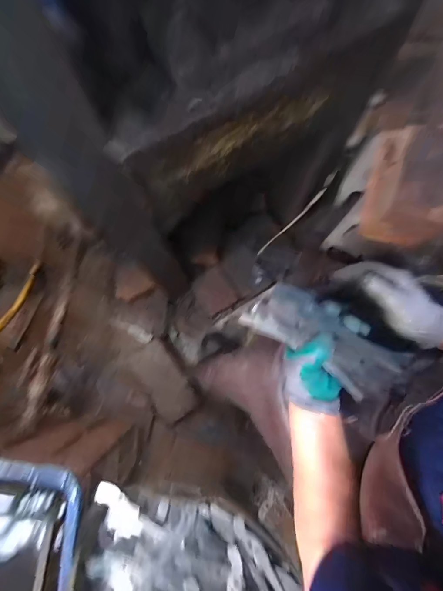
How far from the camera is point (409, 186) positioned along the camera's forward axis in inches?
18.18

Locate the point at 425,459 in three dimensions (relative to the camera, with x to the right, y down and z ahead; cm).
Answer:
(13.9, 11.2, 18.7)

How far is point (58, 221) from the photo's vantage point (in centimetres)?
78.2

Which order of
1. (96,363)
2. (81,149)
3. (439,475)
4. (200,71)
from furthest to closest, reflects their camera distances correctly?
(96,363)
(81,149)
(200,71)
(439,475)

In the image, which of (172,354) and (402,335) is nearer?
(402,335)

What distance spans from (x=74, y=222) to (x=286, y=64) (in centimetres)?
64.8

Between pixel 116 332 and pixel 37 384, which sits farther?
pixel 116 332

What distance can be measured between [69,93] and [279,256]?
67.0 cm

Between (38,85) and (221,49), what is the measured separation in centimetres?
46.0

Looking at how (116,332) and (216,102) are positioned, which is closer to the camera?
(216,102)

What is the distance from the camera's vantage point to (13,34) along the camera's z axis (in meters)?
0.477

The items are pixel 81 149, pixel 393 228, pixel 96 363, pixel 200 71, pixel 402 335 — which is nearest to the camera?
pixel 200 71

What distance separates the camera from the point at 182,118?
317mm

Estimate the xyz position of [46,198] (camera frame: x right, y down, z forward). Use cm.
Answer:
(-47.0, -26.1, 73.7)

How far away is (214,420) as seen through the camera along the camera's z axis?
0.837 m

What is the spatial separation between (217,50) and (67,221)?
66.4 cm

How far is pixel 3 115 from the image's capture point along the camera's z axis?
59.3cm

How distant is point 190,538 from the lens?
46.0 centimetres

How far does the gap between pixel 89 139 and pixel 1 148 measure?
0.713 ft

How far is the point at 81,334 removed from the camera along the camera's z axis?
0.800m

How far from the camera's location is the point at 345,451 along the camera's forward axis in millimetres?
320

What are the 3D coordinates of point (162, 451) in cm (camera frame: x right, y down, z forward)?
(-16.2, 43.0, 75.7)

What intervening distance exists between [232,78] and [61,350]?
769mm
